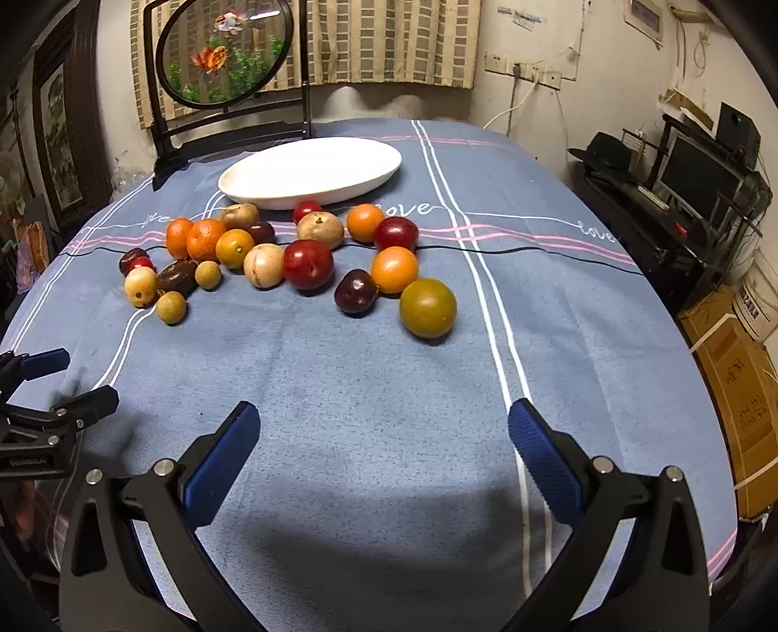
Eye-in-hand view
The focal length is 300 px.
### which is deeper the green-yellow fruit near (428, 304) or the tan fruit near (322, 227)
the tan fruit

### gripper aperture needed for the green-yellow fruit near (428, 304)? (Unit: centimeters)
3.6cm

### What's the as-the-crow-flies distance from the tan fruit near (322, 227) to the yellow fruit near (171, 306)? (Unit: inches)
5.8in

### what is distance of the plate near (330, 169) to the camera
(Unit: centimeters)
40.2cm

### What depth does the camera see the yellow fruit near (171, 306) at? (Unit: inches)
7.8in

